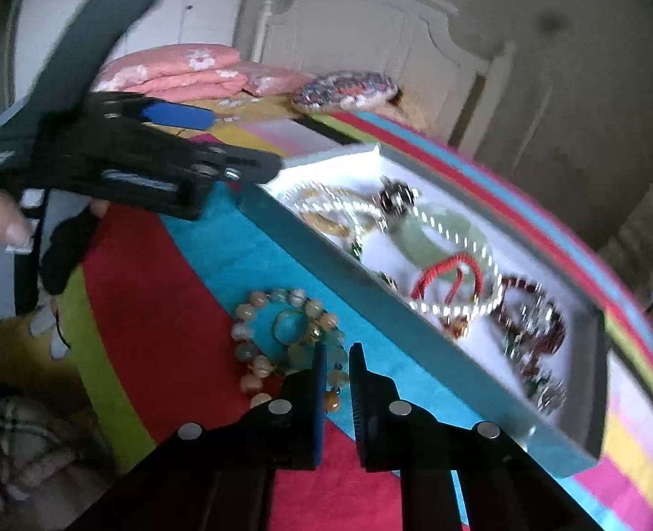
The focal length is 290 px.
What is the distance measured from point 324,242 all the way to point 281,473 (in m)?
0.113

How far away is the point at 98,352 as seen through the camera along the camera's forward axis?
105 mm

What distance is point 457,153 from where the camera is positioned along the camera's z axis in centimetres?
47.0

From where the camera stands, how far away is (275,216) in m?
0.173

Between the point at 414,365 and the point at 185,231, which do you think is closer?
the point at 414,365

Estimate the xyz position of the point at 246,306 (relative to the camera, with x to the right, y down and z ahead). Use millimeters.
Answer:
(-41, 21, 141)

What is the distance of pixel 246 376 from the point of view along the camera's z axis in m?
0.114

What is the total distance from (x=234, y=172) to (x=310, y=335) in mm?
86

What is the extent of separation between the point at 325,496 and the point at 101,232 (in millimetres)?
217

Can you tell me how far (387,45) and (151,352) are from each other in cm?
139.5

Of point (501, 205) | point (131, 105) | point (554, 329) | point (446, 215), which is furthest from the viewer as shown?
point (501, 205)

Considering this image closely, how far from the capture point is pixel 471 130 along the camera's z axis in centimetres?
93.5

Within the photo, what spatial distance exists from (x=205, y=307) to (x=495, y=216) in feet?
0.826

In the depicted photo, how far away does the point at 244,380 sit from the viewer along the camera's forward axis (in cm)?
11.2

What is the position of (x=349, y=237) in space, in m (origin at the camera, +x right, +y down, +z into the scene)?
(0.016, -0.019, 0.199)

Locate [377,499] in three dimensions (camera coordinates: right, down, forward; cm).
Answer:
(2.1, 9.7, 8.8)

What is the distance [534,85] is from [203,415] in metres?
1.240

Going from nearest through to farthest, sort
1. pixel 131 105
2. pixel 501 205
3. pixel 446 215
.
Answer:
pixel 131 105 → pixel 446 215 → pixel 501 205

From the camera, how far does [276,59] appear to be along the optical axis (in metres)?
1.432

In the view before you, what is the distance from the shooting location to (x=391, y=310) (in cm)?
13.7

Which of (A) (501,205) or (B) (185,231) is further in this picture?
(A) (501,205)

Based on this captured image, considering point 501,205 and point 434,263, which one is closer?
point 434,263

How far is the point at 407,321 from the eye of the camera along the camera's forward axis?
0.133 meters
